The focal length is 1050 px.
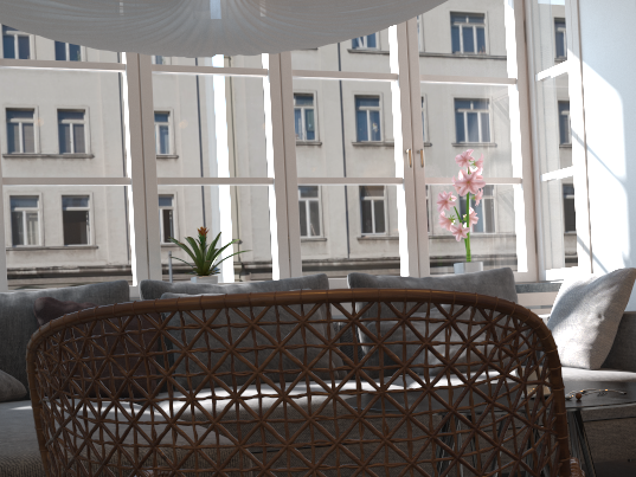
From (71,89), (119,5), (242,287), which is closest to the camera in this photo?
(119,5)

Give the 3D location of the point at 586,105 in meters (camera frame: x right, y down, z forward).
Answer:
(1.31, -0.64, 5.14)

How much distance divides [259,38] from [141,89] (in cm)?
219

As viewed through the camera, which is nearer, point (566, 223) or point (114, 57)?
point (566, 223)

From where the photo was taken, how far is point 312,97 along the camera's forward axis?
55887 mm

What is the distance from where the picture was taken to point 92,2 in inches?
98.1

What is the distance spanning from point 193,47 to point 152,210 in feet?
6.79

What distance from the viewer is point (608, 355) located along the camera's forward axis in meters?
4.31

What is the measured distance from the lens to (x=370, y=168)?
181 feet

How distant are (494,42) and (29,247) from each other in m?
27.6

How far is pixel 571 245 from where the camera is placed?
163 ft

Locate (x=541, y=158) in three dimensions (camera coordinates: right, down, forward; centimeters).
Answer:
(391, -140, 1833)

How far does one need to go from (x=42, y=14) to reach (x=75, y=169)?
57.7m

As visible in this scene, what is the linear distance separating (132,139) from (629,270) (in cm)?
231

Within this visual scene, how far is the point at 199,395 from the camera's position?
12.1 feet

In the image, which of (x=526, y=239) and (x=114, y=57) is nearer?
(x=526, y=239)

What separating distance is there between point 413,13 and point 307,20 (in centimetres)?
33

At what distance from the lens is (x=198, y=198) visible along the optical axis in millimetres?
58367

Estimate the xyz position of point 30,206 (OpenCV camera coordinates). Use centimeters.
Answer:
(-1594, -174, 5863)

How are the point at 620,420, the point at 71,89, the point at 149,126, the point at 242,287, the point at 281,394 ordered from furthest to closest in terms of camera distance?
the point at 71,89 > the point at 149,126 > the point at 242,287 > the point at 620,420 > the point at 281,394

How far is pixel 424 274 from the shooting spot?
534cm

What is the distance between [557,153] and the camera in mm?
31256

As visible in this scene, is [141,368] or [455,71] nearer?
[141,368]
